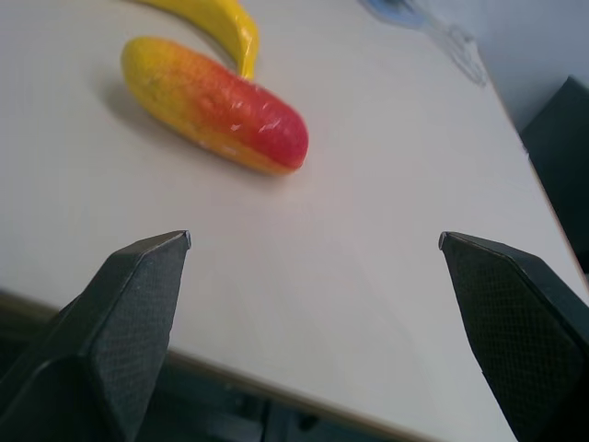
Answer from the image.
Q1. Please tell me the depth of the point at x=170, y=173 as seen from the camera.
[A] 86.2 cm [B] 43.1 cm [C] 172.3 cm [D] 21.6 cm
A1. D

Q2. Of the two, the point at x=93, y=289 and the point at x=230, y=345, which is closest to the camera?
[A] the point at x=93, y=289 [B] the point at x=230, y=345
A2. A

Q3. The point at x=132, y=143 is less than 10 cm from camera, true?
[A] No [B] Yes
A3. A

